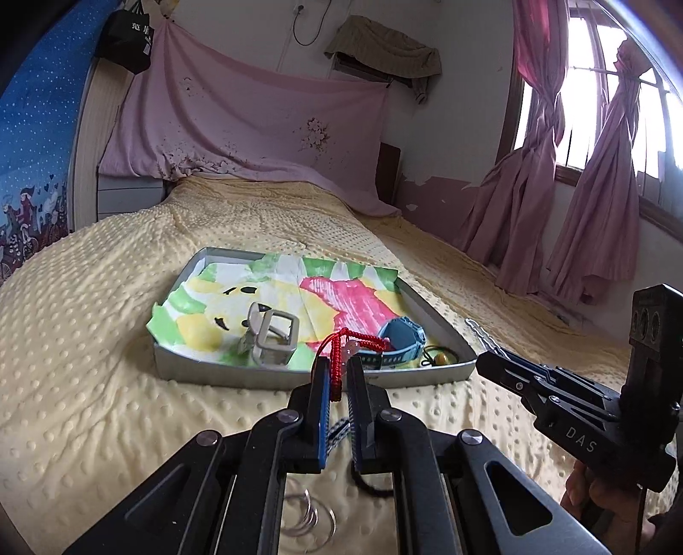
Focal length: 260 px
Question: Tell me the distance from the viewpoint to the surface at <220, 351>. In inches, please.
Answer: The surface at <220, 351> sits about 9.1 inches away.

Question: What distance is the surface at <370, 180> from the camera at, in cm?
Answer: It's roughly 168.1 centimeters from the lens.

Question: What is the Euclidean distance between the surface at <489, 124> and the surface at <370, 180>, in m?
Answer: Just about 0.906 meters.

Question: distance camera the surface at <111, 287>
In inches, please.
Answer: 9.8 inches from the camera.

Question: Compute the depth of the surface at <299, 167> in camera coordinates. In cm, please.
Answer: Estimated at 125.0 centimeters.

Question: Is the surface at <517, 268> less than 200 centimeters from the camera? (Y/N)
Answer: Y

